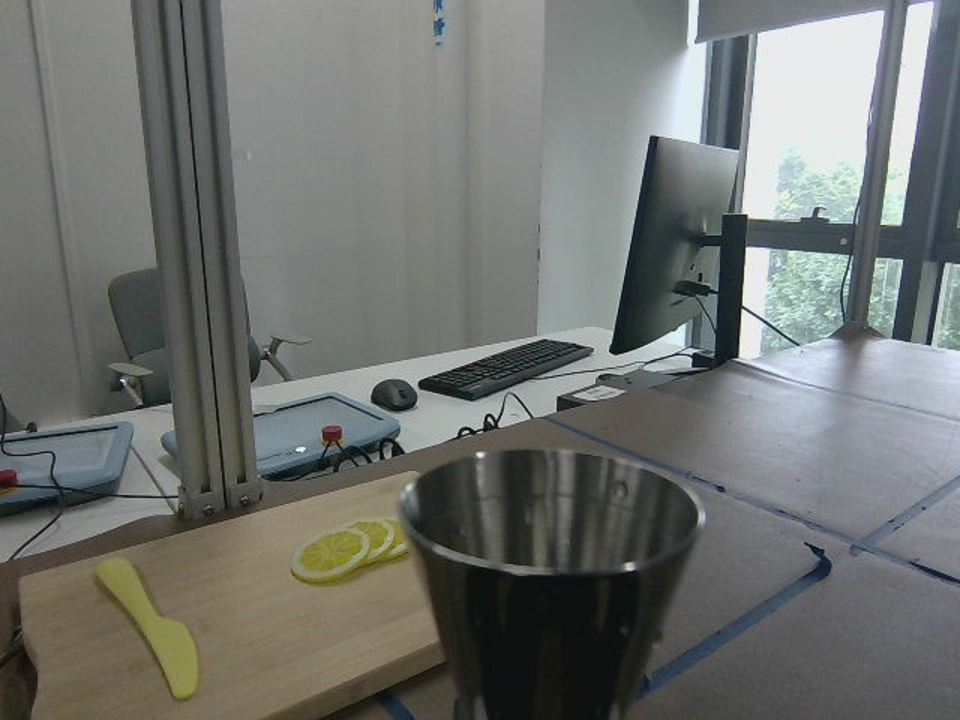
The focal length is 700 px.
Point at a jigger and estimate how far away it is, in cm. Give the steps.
Position in the image: (558, 630)
Edges: (425, 584), (675, 584)
Size in the image = 675 - 425 = 250 px
Actual size ≈ 4.5 cm
Depth = focal length * actual size / size in the image = 700 * 4.5 / 250 = 12.6 cm
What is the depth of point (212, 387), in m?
0.594
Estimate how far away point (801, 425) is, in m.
0.852
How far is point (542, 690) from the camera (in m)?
0.122
